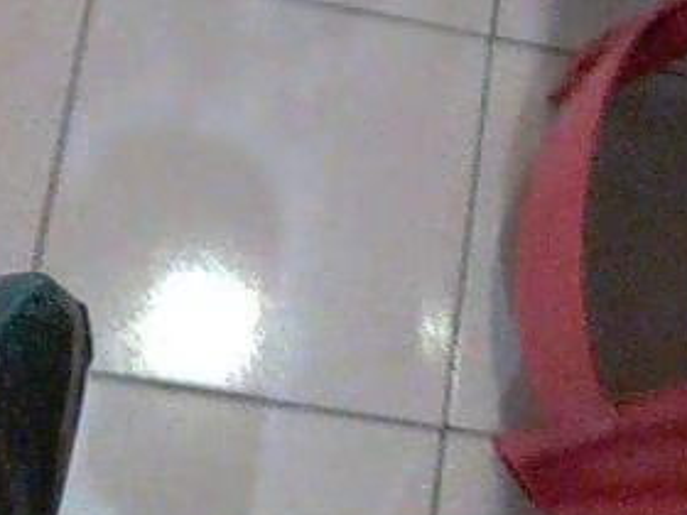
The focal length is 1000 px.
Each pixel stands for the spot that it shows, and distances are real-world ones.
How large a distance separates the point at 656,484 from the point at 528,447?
128mm

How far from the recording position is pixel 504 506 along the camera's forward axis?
69.1 centimetres

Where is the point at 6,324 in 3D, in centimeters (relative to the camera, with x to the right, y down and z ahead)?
(-2.8, 0.6, 8.2)

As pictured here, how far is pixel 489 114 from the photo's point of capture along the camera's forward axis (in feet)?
2.434

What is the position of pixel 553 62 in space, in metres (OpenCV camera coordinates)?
(0.157, -0.146, 0.761)

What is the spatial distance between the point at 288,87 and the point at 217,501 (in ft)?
0.966

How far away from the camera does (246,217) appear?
0.694 metres

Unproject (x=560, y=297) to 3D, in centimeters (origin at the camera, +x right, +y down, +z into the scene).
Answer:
(13.1, 2.5, 60.8)

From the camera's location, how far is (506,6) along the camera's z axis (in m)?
0.762

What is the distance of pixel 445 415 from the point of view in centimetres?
68.7

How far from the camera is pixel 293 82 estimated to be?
2.368ft

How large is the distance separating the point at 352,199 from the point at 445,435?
0.177m

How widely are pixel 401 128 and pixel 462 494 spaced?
26.3 cm

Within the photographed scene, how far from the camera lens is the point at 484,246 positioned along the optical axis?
724mm

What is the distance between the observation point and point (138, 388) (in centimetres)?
65.8

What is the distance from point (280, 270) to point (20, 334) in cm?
60.6

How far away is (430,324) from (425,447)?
0.278 ft

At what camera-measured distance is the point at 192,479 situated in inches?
25.67
